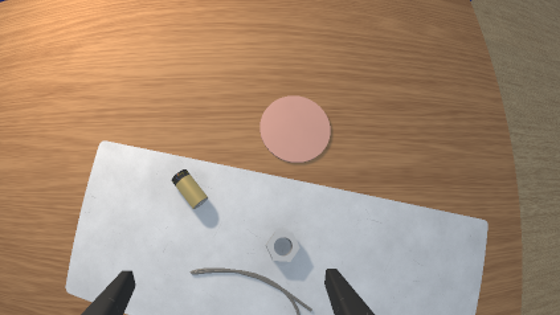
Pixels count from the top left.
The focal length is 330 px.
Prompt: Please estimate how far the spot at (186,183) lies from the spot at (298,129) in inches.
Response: 7.0 inches.

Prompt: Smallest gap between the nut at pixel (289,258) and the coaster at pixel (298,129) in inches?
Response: 3.9 inches.

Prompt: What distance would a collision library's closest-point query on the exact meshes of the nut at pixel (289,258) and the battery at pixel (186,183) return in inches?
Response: 3.9 inches.

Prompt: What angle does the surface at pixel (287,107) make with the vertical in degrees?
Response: 90°.

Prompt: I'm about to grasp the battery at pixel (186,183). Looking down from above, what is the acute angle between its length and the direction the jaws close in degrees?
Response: 52°.

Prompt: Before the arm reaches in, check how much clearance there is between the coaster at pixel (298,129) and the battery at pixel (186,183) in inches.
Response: 4.3 inches.

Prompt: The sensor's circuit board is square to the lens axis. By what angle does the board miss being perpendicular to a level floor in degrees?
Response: 74°.

